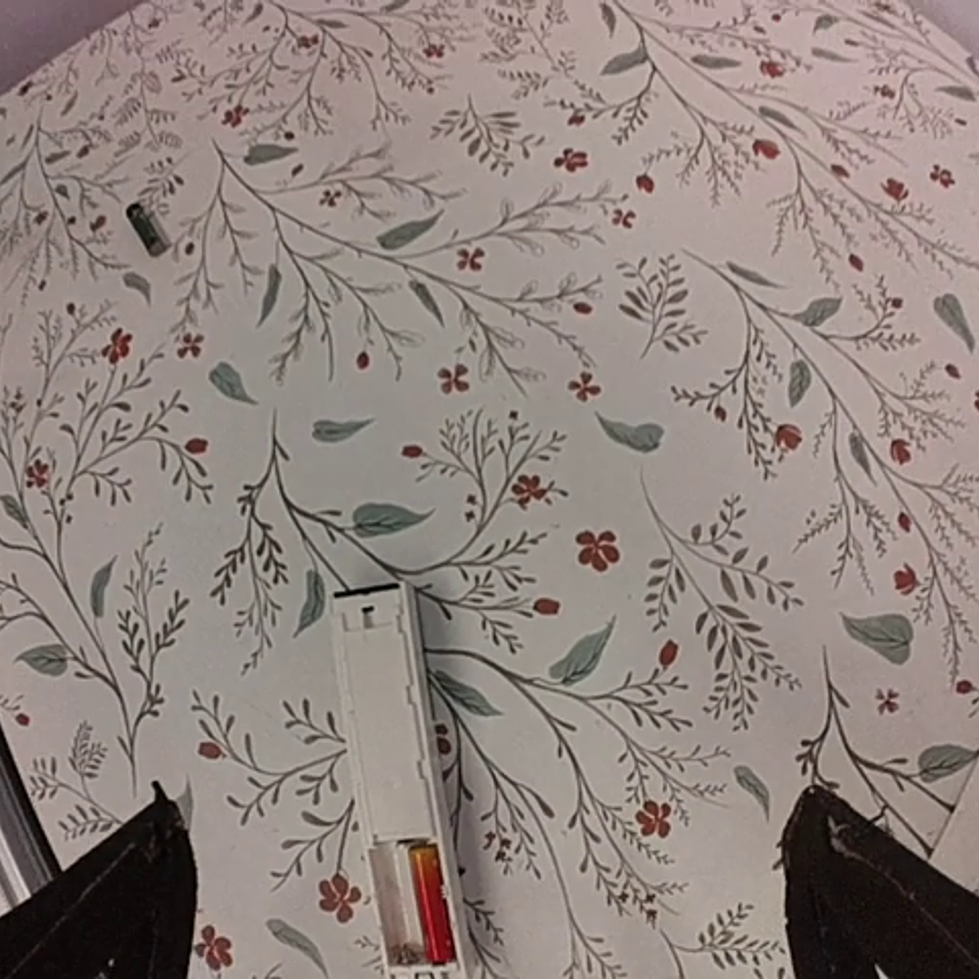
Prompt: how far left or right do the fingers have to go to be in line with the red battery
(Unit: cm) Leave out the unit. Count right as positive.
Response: -1.8

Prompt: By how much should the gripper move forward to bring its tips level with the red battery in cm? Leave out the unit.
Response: 7.3

